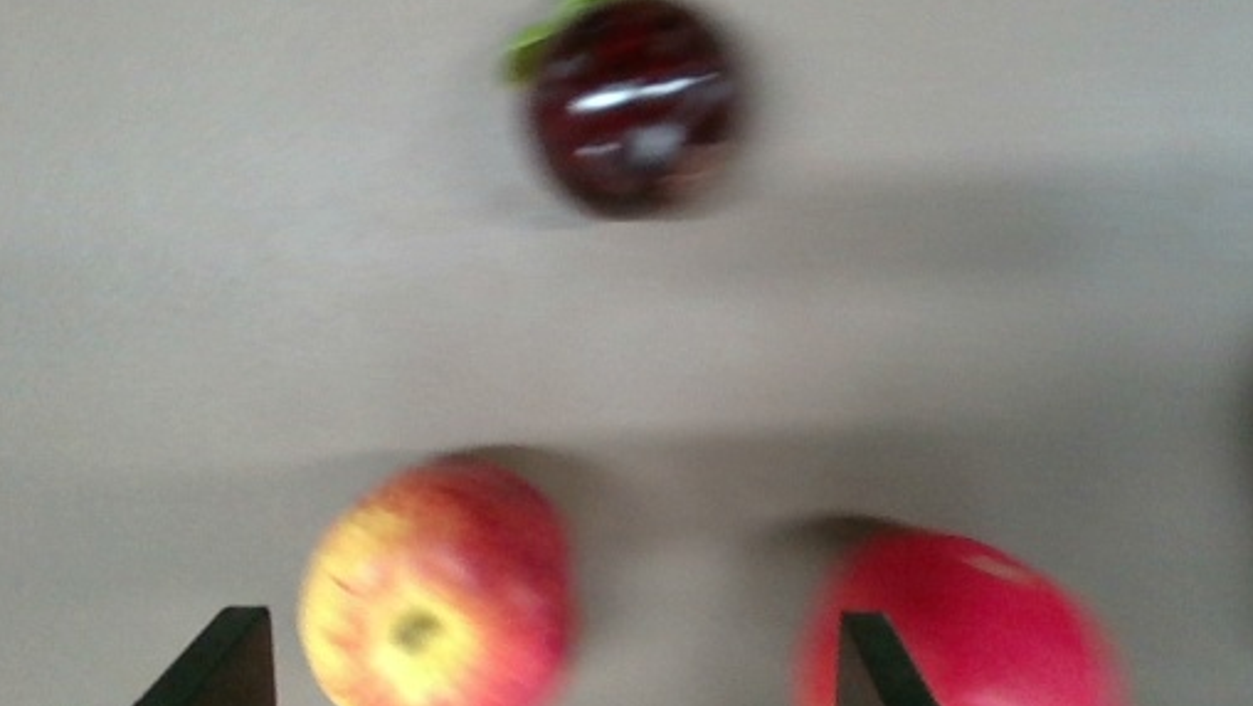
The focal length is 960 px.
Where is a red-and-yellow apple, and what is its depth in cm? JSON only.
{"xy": [440, 583], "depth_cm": 24.2}
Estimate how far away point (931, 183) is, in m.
0.282
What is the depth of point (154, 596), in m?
0.315
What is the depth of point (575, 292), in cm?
29.4
